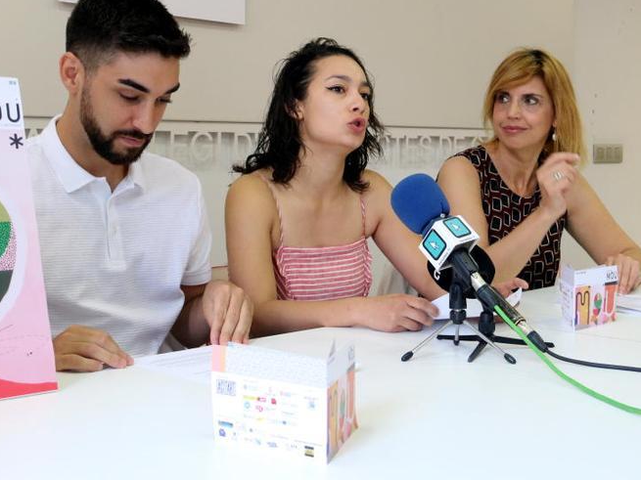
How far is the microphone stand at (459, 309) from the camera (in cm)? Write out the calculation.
Opposite edges: (400, 360), (516, 360)
Actual size ~ 17.8 cm
Size in pixels = 516 - 400 = 116 px
Focal length ~ 750 px
Distance from the camera = focal length * actual size / size in pixels = 750 * 17.8 / 116 = 115.1 cm
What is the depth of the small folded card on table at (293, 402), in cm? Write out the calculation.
Opposite edges: (212, 402), (356, 402)
Actual size ~ 15.4 cm
Size in pixels = 356 - 212 = 144 px
Distance from the camera = focal length * actual size / size in pixels = 750 * 15.4 / 144 = 80.2 cm
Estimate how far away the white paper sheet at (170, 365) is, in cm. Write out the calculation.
Opposite edges: (135, 359), (211, 370)
Actual size ~ 11.8 cm
Size in pixels = sqrt((211 - 135)**2 + (370 - 359)**2) = 77 px
Distance from the camera = focal length * actual size / size in pixels = 750 * 11.8 / 77 = 114.9 cm
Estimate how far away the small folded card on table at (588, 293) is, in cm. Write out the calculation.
Opposite edges: (588, 268), (588, 327)
Actual size ~ 11.2 cm
Size in pixels = 327 - 268 = 59 px
Distance from the camera = focal length * actual size / size in pixels = 750 * 11.2 / 59 = 142.4 cm
